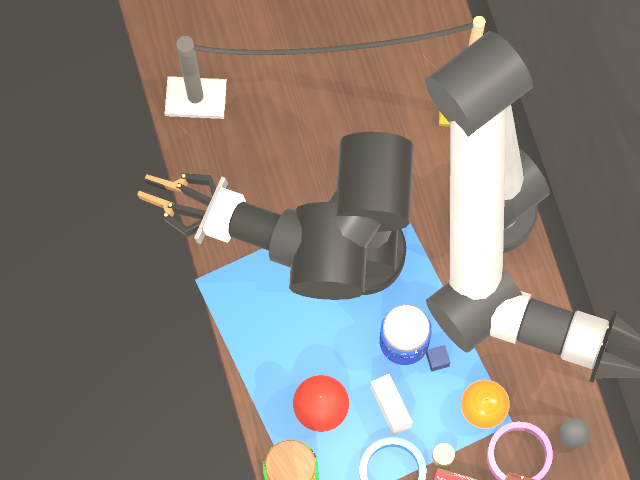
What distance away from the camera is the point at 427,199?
2.793 metres

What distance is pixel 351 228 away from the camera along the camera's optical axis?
7.871 ft

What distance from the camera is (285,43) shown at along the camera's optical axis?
2863mm

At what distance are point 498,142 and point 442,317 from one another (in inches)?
11.26

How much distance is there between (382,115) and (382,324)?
0.354 m

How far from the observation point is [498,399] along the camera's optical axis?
2.646 metres

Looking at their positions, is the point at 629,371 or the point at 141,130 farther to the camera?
the point at 141,130

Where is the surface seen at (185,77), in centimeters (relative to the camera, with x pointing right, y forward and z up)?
(-19.7, 272.2, 23.8)

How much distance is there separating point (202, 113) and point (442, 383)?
54.7cm

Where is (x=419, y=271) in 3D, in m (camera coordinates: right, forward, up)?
(0.148, 2.761, -0.047)

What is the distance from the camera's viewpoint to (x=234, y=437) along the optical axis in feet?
11.969

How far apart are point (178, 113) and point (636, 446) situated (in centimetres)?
131.3

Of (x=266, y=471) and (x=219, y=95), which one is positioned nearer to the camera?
(x=266, y=471)

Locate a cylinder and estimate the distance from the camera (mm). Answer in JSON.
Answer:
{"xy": [443, 455], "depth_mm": 2660}

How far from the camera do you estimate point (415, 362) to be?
271.6 centimetres

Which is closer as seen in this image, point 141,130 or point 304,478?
point 304,478

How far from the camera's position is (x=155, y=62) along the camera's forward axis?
9.371 ft

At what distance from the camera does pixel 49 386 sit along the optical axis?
3678 mm
